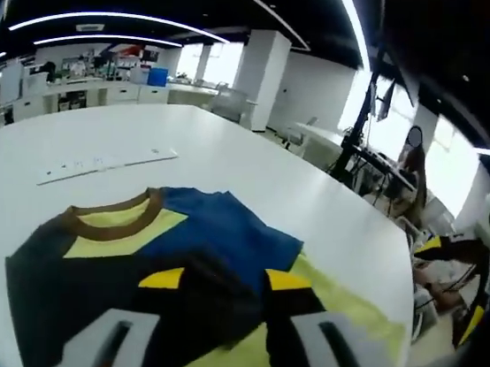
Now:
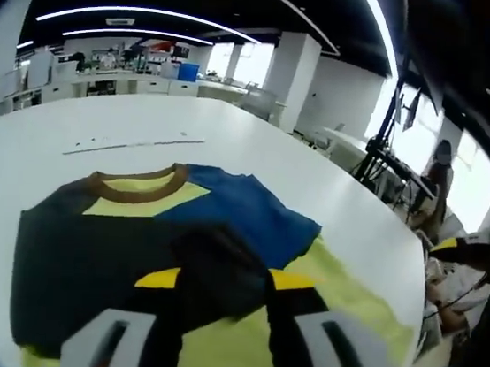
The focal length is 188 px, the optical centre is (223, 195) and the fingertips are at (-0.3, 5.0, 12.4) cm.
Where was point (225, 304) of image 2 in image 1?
[218, 334]
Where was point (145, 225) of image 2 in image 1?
[126, 262]
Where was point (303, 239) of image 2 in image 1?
[287, 257]
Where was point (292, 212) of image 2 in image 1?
[273, 230]
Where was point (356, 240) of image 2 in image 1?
[339, 247]
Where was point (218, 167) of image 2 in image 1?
[192, 188]
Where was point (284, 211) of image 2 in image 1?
[265, 230]
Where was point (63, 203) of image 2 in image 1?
[42, 247]
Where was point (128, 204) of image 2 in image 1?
[107, 242]
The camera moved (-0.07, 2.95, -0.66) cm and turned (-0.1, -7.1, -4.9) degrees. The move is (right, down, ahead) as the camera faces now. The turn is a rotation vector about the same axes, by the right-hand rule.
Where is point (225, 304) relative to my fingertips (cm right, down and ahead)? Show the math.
Same point in image 1: (218, 334)
Lens distortion: too large to triangulate
Depth by eye ≈ 13.0 cm
Right of the camera ≈ 0.2 cm
Down from the camera ≈ 8.6 cm
From the fingertips = (right, down, depth) − fingertips = (0.2, 8.6, 13.0) − (-0.3, 5.0, 12.4) = (0.5, 3.6, 0.6) cm
Between the fingers? no
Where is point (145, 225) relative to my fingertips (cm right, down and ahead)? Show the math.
Same point in image 1: (126, 262)
Lens distortion: too large to triangulate
Depth by eye ≈ 17.3 cm
Right of the camera ≈ -7.7 cm
Down from the camera ≈ 2.9 cm
From the fingertips = (right, down, depth) − fingertips = (-7.7, 2.9, 17.3) − (-0.3, 5.0, 12.4) = (-7.4, -2.1, 4.9) cm
Between the fingers? no
